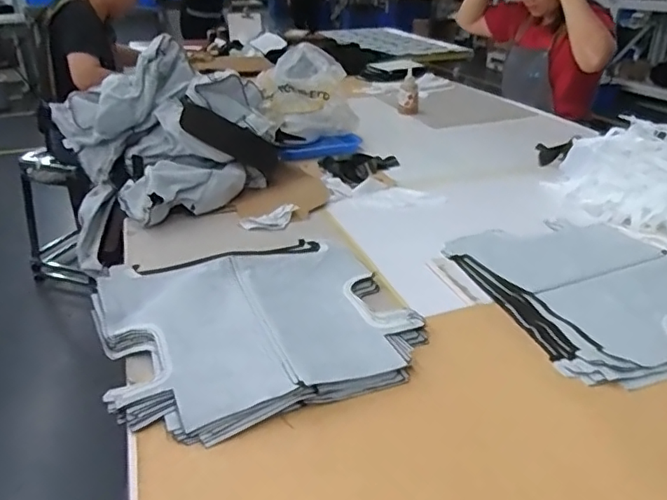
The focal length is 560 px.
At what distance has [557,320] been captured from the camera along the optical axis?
2.407ft

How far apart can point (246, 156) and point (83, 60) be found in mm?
1045

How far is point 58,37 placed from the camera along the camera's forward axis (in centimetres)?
190.2

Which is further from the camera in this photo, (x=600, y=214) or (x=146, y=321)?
(x=600, y=214)

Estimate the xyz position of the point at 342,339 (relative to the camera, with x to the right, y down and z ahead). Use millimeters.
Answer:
(11, 110, 681)

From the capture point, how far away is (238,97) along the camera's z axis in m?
1.128

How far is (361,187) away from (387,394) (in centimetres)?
61.0

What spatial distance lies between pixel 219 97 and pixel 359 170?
35.6 cm

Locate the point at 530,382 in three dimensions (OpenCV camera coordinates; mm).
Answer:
(228, 153, 647)

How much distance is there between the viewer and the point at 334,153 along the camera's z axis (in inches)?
54.05

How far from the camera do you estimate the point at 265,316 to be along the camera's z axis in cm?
71.0

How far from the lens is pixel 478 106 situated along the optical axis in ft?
6.418

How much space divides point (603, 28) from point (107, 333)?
4.892ft

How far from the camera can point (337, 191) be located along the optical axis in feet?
3.730

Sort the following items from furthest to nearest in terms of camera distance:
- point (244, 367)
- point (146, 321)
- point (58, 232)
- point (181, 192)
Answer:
point (58, 232)
point (181, 192)
point (146, 321)
point (244, 367)

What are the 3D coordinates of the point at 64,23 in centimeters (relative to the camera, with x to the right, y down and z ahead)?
(-91.2, -76.7, 189.0)

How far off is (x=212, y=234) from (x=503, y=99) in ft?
4.209

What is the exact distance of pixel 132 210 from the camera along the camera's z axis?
1023mm

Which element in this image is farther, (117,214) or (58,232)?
(58,232)

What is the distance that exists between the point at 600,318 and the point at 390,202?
50.8 cm

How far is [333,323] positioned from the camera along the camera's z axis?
2.336ft

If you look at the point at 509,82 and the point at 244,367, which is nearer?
the point at 244,367

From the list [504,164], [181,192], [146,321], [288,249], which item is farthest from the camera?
[504,164]
